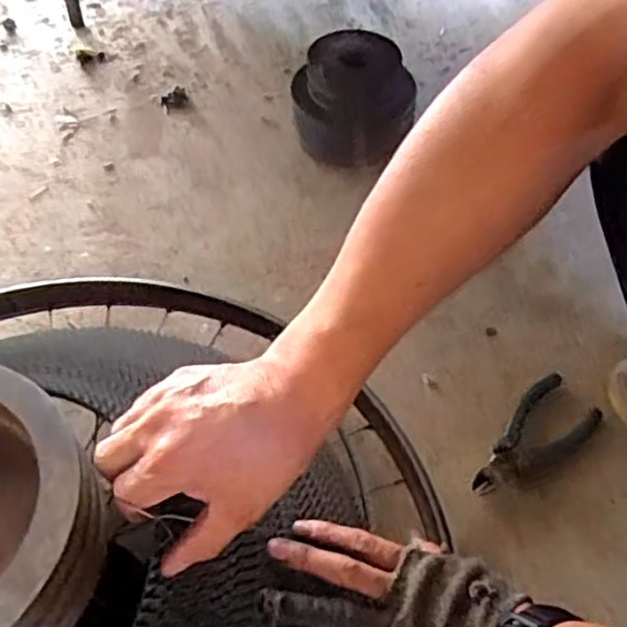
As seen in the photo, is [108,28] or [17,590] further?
[108,28]

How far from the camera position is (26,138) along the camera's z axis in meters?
0.961

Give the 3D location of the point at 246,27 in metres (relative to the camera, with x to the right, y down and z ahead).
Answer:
(-0.102, -0.441, 1.114)

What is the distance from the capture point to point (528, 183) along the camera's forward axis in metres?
0.357

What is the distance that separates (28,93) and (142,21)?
22.1 cm

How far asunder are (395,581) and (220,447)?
171 millimetres

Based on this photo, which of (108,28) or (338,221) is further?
(108,28)

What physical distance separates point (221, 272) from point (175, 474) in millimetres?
473

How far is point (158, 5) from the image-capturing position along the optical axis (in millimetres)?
1149

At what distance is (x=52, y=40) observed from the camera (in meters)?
1.108

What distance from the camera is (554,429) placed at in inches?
26.31

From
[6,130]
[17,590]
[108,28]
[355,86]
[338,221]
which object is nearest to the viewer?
[17,590]

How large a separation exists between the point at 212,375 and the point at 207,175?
562mm

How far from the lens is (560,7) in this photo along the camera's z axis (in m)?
0.330

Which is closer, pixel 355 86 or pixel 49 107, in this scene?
pixel 355 86

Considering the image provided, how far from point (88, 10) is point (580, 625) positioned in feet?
3.699

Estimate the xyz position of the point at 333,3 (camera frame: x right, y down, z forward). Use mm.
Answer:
(34, -496, 1148)

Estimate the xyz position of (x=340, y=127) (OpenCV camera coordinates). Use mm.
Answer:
(36, -232, 892)

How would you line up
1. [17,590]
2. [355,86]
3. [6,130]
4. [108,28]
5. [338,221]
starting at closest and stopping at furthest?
[17,590] → [338,221] → [355,86] → [6,130] → [108,28]

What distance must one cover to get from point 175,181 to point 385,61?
11.96 inches

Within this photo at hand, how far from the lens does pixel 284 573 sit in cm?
45.7

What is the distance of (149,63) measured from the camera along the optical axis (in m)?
1.055

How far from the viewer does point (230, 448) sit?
1.234ft
